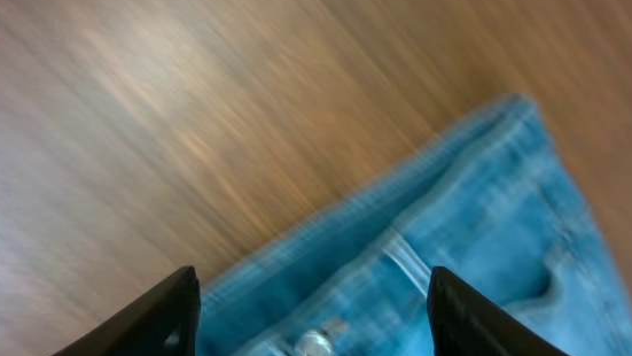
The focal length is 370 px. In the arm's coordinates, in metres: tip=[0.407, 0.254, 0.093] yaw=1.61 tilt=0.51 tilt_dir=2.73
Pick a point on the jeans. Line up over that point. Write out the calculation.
Jeans: at (475, 210)
Spot straight below the gripper: (268, 215)
Error right in the picture: about 0.125 m
Error up in the picture: about -0.001 m
Picture right, in the arm's axes = (cos(yaw), sin(yaw)) = (cos(1.61), sin(1.61)) = (-0.039, 0.999)
Picture up, in the arm's axes = (-sin(yaw), cos(yaw)) = (-0.999, -0.039)
Move = error right * picture right + error up * picture up = 0.125 * (-0.039, 0.999) + (-0.001) * (-0.999, -0.039) = (-0.004, 0.125) m
Target = tip + move = (0.407, 0.254) + (-0.004, 0.125) = (0.403, 0.379) m
Length of the move = sqrt((-0.004)^2 + 0.125^2) = 0.125 m
Lined up to begin with (within 0.02 m)? 0.125 >= 0.02, so no
